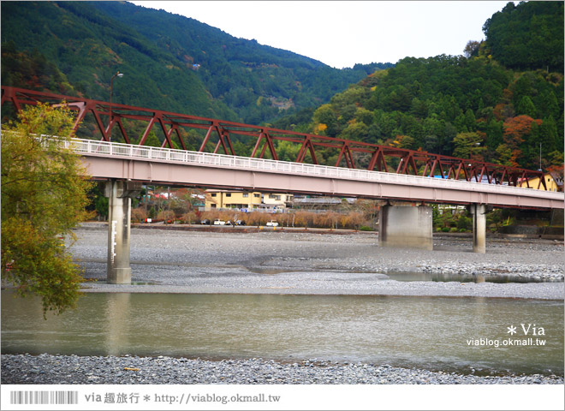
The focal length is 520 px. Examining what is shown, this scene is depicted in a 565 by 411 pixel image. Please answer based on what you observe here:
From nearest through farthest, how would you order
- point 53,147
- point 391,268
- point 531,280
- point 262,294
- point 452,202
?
point 53,147 < point 262,294 < point 531,280 < point 391,268 < point 452,202

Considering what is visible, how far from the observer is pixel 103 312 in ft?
72.0

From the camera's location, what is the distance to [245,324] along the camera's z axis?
20047 millimetres

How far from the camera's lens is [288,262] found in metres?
46.9

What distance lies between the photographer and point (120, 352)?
1542 cm

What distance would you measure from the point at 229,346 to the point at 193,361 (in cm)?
256

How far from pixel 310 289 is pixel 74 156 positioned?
18144 millimetres

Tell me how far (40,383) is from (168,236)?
68129 mm

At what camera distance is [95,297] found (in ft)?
84.7

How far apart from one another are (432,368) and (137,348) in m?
8.69

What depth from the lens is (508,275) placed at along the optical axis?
4006 cm

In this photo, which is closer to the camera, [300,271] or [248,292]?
[248,292]

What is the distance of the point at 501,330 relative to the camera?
19.2 m

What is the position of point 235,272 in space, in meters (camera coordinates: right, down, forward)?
(-3.42, 4.93, 38.34)

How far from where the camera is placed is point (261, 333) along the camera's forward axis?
18.6m

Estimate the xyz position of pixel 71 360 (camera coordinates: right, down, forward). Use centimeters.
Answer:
(-545, 401, 1350)

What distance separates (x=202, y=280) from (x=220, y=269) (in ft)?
23.9

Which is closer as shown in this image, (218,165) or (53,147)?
(53,147)

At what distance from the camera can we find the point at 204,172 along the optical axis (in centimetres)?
3778

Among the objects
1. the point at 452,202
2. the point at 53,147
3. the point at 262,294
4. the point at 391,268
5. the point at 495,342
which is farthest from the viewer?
the point at 452,202

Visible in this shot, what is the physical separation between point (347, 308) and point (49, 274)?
15139 millimetres

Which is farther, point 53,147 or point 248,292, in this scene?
point 248,292

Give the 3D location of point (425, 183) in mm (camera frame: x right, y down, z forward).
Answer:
(15809, -2421, 58000)
